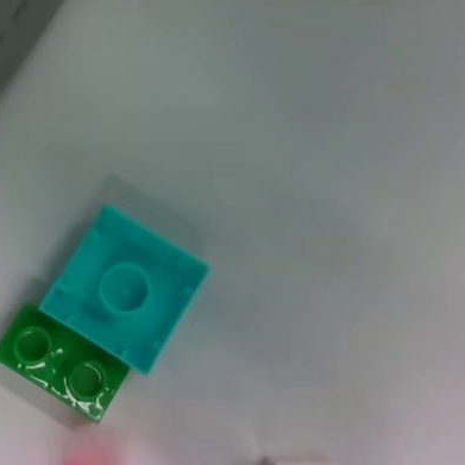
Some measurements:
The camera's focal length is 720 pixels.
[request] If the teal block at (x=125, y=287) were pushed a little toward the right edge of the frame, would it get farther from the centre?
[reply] no
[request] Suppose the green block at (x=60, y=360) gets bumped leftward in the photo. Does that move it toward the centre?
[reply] no
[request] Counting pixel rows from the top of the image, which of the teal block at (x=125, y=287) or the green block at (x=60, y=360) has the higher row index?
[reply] the green block
